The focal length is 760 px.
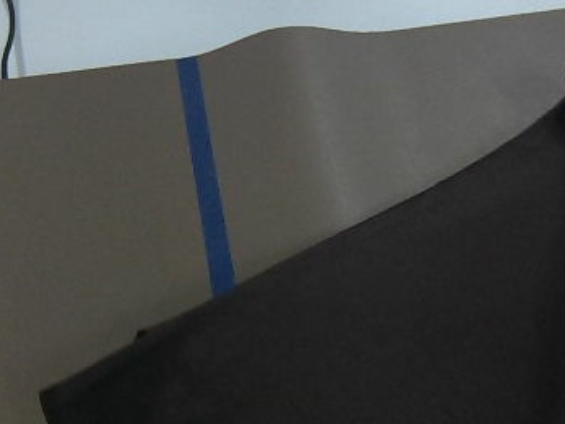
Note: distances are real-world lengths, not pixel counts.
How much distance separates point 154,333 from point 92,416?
1.48 inches

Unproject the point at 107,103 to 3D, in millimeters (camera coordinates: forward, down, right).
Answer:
(369, -50, -81)

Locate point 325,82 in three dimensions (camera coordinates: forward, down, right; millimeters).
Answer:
(373, -62, 21)

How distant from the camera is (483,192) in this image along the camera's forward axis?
1.109 feet

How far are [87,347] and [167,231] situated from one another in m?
0.059

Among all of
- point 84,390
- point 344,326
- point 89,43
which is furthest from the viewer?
point 89,43

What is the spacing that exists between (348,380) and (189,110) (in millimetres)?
152

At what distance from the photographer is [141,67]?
380 millimetres

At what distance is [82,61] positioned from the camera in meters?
0.518

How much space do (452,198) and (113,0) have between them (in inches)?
12.45

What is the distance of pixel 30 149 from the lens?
356 millimetres

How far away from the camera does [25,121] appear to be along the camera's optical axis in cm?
36.4

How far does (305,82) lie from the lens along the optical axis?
0.373 meters

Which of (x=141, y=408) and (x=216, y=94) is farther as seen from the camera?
(x=216, y=94)

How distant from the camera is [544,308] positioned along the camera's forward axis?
0.310 metres

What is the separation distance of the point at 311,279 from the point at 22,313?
11.7 cm

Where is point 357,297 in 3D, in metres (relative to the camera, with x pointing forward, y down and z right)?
(0.310, 0.035, 0.031)

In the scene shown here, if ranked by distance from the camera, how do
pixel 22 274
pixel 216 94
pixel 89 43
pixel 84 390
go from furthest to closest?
pixel 89 43 > pixel 216 94 > pixel 22 274 > pixel 84 390

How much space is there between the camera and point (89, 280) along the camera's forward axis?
0.321m

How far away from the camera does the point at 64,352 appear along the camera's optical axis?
1.001 ft

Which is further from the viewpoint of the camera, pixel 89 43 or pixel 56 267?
pixel 89 43

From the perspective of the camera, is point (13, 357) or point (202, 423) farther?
point (13, 357)

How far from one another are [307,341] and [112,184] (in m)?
0.115
